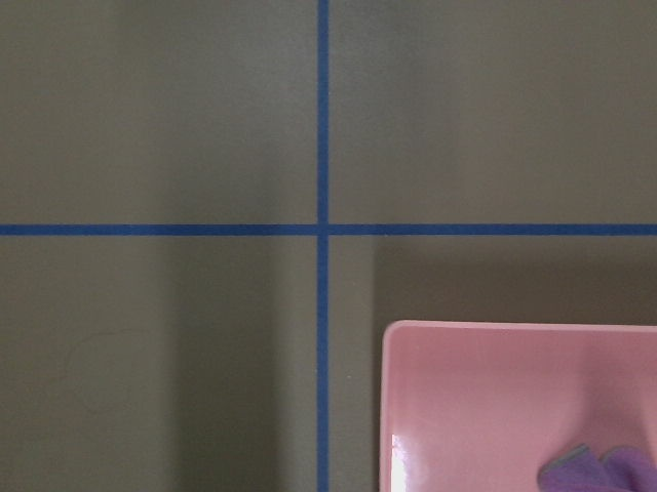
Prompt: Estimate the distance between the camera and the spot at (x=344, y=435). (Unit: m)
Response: roughly 0.415 meters

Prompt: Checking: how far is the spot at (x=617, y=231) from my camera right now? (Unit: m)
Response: roughly 0.422 meters

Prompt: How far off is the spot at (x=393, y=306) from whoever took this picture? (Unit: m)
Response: roughly 0.422 meters

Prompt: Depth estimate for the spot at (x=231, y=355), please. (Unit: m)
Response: roughly 0.423 meters

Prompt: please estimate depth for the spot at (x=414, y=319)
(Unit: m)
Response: roughly 0.420 meters

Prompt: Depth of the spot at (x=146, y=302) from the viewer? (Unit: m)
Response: roughly 0.428 meters

